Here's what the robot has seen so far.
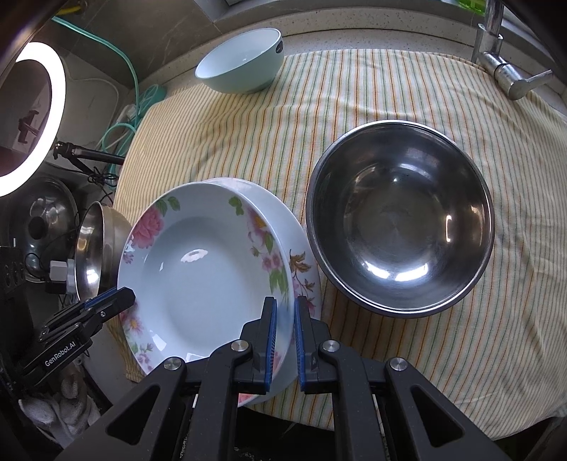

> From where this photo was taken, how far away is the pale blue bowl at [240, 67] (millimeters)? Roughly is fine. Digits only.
157
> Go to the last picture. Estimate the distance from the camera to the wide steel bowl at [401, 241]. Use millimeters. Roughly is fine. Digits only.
135
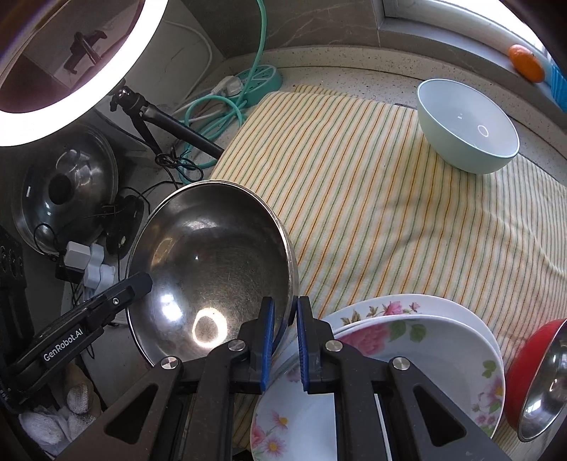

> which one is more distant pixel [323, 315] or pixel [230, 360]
pixel [323, 315]
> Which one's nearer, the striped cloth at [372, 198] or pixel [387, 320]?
pixel [387, 320]
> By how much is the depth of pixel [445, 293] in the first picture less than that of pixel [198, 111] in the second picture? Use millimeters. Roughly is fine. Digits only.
270
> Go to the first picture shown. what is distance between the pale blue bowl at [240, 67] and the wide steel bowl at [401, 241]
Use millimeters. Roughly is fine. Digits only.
210
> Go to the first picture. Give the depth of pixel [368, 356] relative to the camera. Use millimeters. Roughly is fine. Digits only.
142
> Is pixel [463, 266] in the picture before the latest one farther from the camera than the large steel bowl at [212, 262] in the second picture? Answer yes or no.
no
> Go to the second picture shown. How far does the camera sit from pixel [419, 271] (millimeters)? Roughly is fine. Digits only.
151
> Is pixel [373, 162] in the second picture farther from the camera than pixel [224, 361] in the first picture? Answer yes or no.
yes
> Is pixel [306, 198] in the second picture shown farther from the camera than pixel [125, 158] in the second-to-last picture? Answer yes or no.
no
